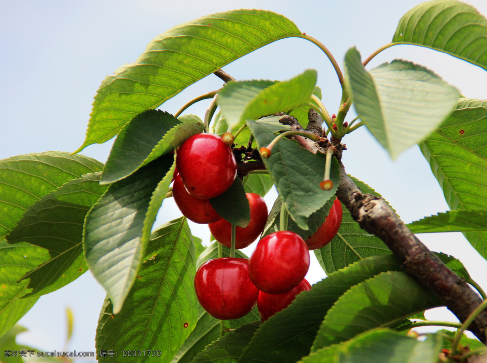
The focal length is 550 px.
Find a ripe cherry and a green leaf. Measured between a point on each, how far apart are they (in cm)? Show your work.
Ripe cherry: at (225, 288), depth ≈ 19.6 cm
Green leaf: at (179, 64), depth ≈ 21.5 cm
Offset in the image plane ≈ 8.5 cm
Depth offset = 21.5 - 19.6 = 1.9 cm
Total distance = sqrt(offset in the image plane^2 + depth offset^2) = sqrt(8.5^2 + 1.9^2) = 8.7 cm
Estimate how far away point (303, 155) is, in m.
0.182
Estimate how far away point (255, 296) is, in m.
0.200
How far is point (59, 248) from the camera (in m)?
0.224
